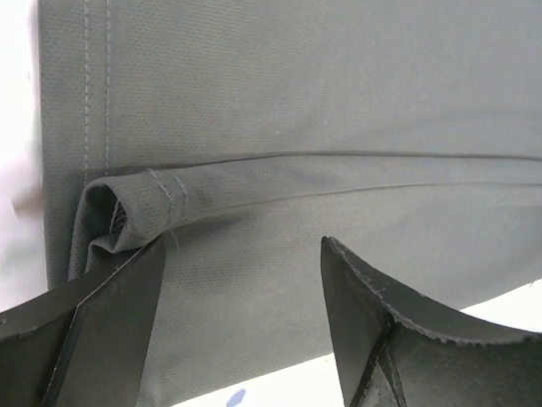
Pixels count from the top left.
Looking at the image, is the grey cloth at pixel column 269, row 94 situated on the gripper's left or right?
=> Right
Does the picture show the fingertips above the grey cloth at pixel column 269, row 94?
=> No
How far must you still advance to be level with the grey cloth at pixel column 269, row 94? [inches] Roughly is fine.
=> About 2 inches
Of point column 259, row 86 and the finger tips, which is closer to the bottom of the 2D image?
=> The finger tips
